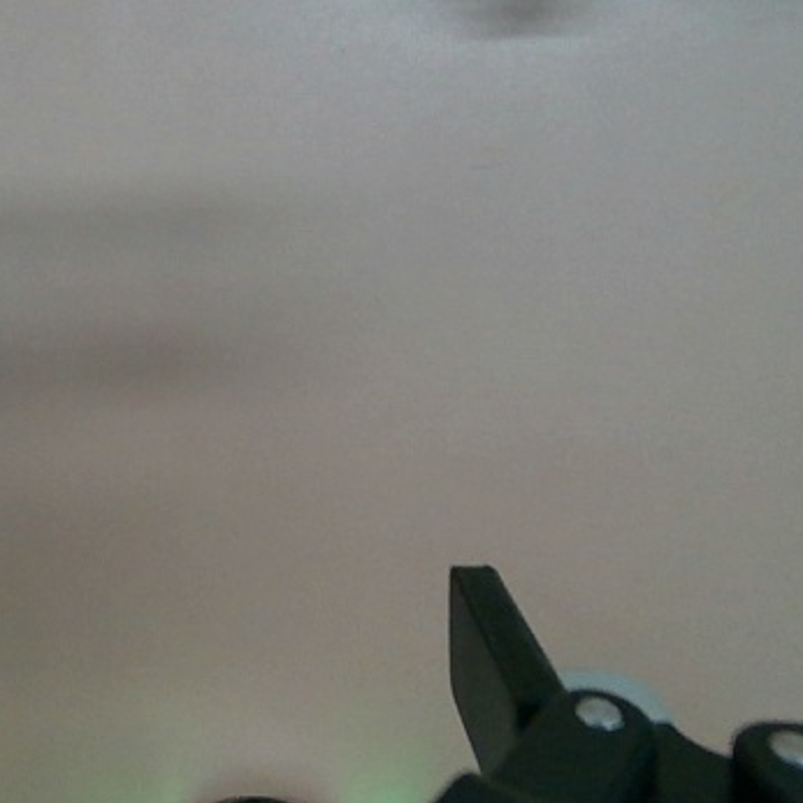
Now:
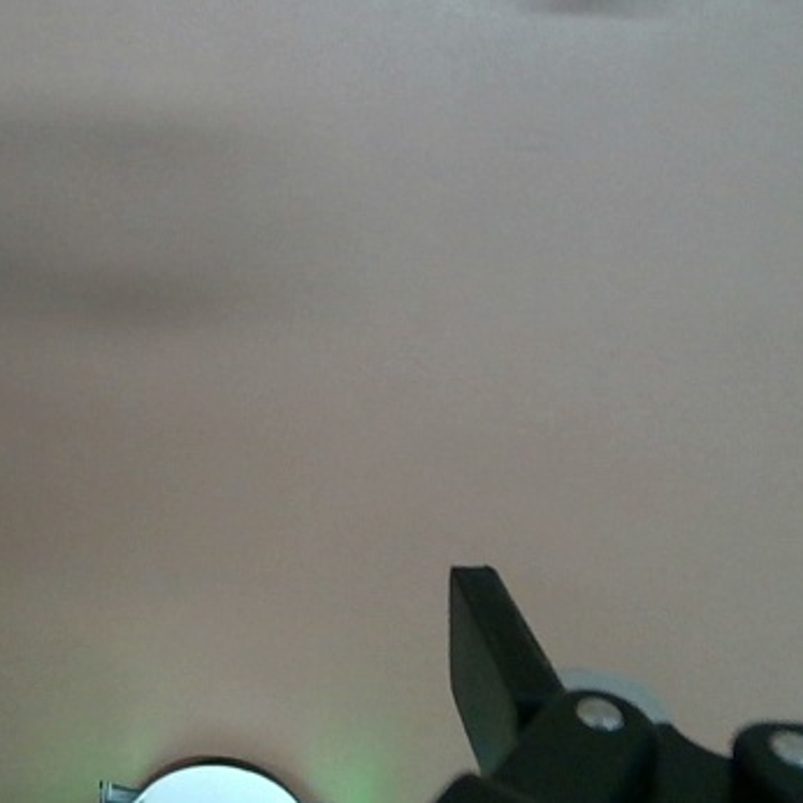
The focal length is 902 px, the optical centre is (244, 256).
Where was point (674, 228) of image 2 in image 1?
[630, 229]
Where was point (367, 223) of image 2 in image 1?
[338, 252]
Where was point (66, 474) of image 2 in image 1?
[74, 523]
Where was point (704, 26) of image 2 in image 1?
[632, 37]
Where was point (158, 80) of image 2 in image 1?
[128, 136]
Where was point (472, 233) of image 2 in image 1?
[438, 252]
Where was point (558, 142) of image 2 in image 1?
[509, 158]
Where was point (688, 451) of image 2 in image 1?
[673, 443]
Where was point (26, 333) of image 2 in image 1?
[25, 388]
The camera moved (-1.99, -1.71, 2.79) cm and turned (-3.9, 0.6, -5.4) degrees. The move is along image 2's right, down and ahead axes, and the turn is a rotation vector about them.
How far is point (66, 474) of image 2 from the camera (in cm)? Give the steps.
Match in image 1: (74, 523)
Lens distortion: small
Without the rotation = (74, 523) rotated by (3.9, -0.6, 5.4) degrees = (46, 441)
Shift in y = 441 - 474 = -33 px
Pixels from centre = 441 - 256 = 185 px
Depth = (focal length × move down - pixels from centre × move ahead) / shift = (902 × (-1.71) - 185 × 2.79) / (-33) = (-1542.42 - 516.15) / (-33) = -2058.57 / (-33) = 62.4 cm
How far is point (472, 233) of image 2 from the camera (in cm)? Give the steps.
Match in image 1: (438, 252)
Lens distortion: small
Without the rotation = (438, 252) rotated by (3.9, -0.6, 5.4) degrees = (431, 209)
Shift in x = 431 - 472 = -41 px
Pixels from centre = 431 - 244 = 187 px
Depth = (focal length × move right - pixels from centre × move ahead) / shift = (902 × (-1.99) - 187 × 2.79) / (-41) = (-1794.98 - 521.73) / (-41) = -2316.71 / (-41) = 56.5 cm
